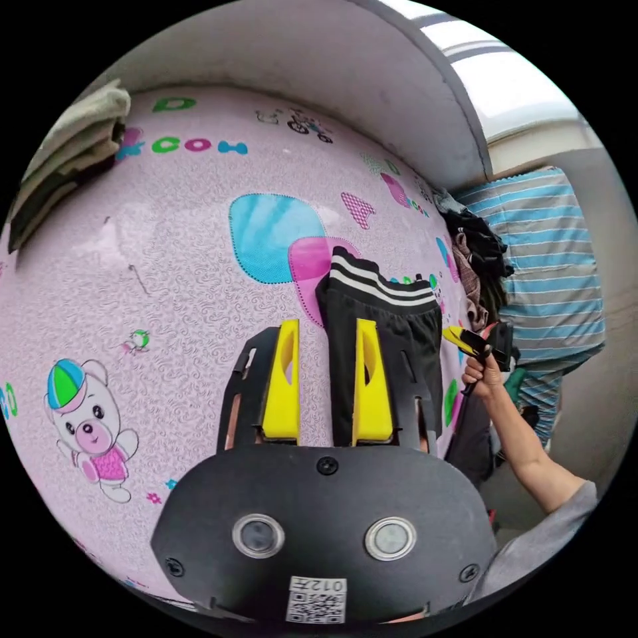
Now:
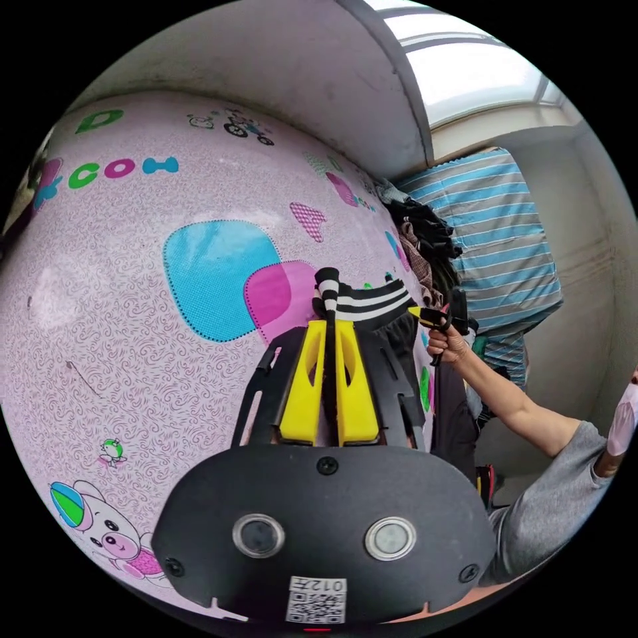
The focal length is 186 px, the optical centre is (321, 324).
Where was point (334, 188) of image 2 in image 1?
[387, 187]
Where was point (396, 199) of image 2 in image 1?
[452, 209]
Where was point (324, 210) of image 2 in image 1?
[374, 204]
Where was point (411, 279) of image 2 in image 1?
[459, 291]
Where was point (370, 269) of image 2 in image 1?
[414, 266]
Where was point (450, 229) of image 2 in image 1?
[504, 246]
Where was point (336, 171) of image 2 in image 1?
[392, 173]
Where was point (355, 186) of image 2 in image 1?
[410, 190]
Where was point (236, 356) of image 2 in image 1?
[270, 297]
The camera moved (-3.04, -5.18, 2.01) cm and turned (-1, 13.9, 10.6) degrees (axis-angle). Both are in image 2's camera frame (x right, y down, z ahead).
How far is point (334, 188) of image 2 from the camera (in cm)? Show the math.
Same point in image 1: (387, 187)
Lens distortion: too large to triangulate
Estimated depth: about 47.6 cm
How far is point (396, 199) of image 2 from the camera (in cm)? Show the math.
Same point in image 1: (452, 209)
Lens distortion: too large to triangulate
Estimated depth: about 93.8 cm
